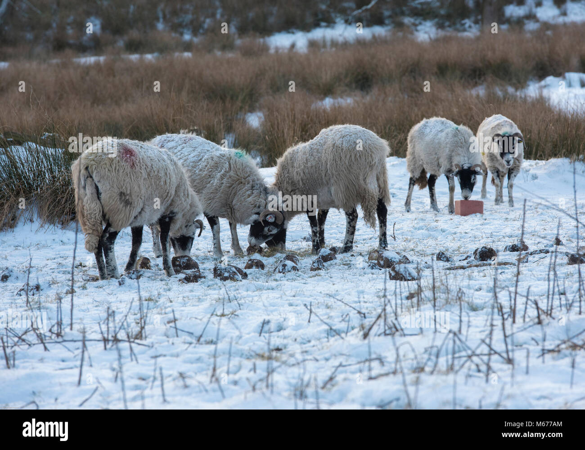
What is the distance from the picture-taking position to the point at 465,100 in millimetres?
27344

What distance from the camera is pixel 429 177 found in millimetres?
19781

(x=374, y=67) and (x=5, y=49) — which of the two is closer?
(x=374, y=67)

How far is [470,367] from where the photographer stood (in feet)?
17.0

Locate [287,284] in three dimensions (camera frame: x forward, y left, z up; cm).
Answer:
(932, 4, -53)

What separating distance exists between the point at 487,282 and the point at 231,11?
1819 inches

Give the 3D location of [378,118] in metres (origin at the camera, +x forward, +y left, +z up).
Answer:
(26.25, -2.17, 2.69)

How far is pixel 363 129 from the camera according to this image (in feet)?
43.2

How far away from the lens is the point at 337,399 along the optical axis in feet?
16.2

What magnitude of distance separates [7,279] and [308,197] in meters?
4.37

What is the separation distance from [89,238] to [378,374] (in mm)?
5228

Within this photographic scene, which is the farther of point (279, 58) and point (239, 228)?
point (279, 58)

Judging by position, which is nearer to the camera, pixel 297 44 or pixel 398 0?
pixel 297 44

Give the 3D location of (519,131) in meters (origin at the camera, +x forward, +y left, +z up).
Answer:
(20.30, -4.43, 1.82)

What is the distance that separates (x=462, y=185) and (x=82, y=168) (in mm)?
11026

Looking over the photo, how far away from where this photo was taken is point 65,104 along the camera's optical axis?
26.7m

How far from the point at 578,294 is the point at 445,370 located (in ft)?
7.73

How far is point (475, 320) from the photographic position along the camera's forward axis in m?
6.52

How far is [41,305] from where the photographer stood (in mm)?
8211

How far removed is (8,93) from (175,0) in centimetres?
2573

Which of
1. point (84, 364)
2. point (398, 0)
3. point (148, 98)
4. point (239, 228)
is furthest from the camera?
point (398, 0)

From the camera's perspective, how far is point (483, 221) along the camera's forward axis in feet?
51.6

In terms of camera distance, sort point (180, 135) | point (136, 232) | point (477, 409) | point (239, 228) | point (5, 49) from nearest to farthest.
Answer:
point (477, 409), point (136, 232), point (180, 135), point (239, 228), point (5, 49)
